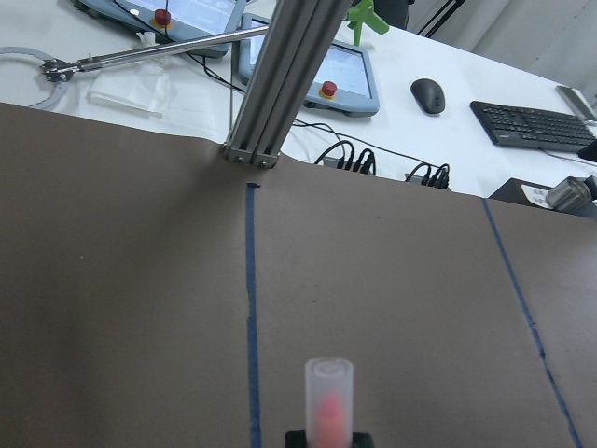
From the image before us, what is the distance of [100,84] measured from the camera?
682 millimetres

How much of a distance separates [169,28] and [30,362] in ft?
2.088

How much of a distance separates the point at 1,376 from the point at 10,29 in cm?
60.5

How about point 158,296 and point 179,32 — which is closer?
point 158,296

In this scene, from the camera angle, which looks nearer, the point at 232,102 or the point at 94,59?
the point at 94,59

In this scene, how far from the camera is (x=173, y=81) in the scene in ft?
2.492

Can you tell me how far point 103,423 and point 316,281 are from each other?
255mm

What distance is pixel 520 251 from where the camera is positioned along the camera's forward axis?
677mm

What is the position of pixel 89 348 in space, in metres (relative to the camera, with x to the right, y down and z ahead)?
(-0.183, 0.106, 0.377)

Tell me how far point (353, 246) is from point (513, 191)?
0.463m

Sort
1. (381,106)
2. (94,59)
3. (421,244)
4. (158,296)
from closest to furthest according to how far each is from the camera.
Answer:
(158,296) < (421,244) < (94,59) < (381,106)

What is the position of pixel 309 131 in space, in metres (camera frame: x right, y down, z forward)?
(0.019, -0.179, 0.816)

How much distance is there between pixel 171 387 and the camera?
384 mm

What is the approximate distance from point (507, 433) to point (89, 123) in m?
0.598

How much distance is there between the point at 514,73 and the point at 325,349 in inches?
48.62

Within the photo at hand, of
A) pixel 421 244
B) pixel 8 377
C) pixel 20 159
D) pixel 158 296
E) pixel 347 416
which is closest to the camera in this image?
pixel 347 416

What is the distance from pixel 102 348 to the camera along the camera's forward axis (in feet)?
1.251

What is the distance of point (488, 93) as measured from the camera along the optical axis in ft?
3.896

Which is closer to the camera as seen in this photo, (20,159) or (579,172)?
(20,159)

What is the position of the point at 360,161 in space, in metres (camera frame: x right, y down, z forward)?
(0.103, -0.108, 0.727)

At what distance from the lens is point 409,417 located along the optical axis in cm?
45.0

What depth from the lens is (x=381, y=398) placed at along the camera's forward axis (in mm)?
452

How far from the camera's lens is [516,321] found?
0.588 m
